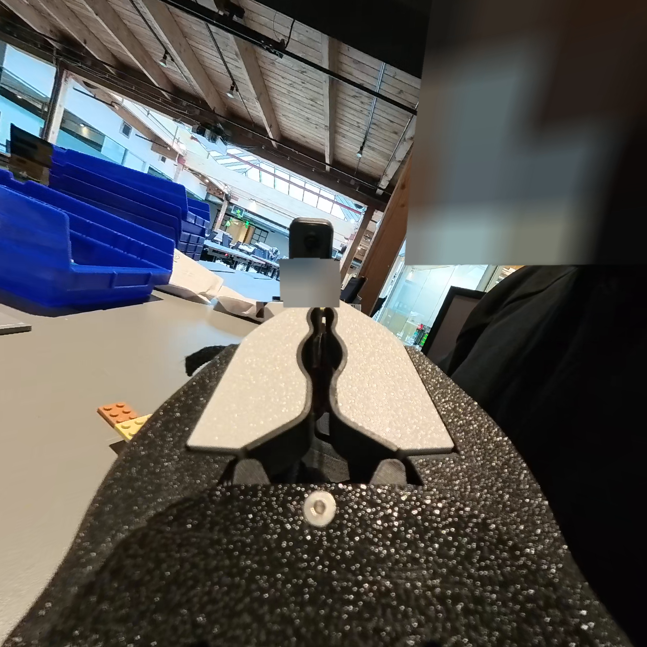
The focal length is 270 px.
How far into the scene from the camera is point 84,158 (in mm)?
598

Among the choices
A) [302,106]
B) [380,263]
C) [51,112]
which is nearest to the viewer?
[380,263]

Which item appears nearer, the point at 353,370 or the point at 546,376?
the point at 353,370

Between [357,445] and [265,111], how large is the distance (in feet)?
19.526

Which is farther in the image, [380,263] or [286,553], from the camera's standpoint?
[380,263]

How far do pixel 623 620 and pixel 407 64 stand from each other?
255.4cm

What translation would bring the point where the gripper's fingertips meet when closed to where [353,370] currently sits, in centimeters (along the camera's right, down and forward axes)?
(1.0, 2.5, -5.9)

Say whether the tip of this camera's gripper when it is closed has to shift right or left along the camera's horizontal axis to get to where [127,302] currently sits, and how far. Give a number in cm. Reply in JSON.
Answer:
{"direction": "left", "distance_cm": 28.6}

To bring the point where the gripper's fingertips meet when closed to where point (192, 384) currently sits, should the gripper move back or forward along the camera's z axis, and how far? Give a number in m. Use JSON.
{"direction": "back", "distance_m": 0.064}

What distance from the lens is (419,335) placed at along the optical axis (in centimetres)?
486.2

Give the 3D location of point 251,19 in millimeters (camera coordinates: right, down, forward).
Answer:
(-814, -3430, 3058)

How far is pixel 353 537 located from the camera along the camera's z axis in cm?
4.5

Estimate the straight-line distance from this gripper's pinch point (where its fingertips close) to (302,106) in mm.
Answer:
5577

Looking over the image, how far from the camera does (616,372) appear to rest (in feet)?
0.548

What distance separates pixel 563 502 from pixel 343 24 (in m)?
2.575

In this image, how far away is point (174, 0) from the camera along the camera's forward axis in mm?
2868

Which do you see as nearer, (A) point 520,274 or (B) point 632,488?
(B) point 632,488

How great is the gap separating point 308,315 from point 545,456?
18.5 centimetres

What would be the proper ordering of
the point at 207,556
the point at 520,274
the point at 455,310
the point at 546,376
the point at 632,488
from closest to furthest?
the point at 207,556
the point at 632,488
the point at 546,376
the point at 520,274
the point at 455,310

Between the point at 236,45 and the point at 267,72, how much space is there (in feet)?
2.494

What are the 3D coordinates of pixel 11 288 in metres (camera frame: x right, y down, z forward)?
(-0.328, -0.036, 0.285)

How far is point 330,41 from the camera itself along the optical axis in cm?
275.8

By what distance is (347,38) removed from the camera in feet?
5.815

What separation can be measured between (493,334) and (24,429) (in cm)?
35.8

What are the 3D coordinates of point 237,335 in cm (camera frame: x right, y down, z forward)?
(-14.5, 2.1, 45.8)

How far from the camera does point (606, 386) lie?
167mm

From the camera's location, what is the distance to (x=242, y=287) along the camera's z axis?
1180mm
